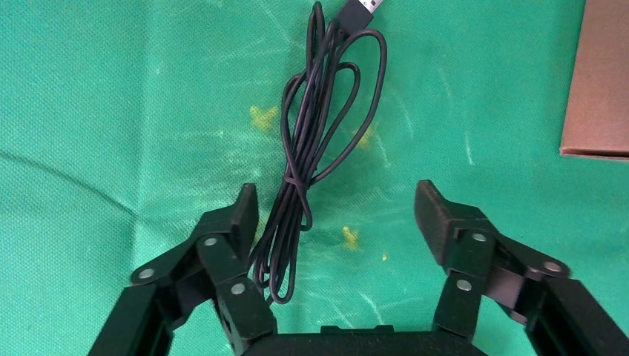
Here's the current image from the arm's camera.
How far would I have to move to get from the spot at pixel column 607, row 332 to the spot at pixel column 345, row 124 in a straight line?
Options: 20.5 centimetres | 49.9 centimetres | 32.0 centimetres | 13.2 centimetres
13.2 centimetres
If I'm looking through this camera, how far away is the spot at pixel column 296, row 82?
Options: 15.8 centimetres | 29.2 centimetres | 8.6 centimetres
15.8 centimetres
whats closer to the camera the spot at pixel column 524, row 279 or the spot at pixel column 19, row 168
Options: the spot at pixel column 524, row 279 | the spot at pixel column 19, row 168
the spot at pixel column 524, row 279
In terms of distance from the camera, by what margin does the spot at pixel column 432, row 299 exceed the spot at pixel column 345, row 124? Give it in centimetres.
3.1 centimetres.
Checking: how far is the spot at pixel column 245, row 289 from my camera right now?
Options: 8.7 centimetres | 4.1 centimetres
8.7 centimetres
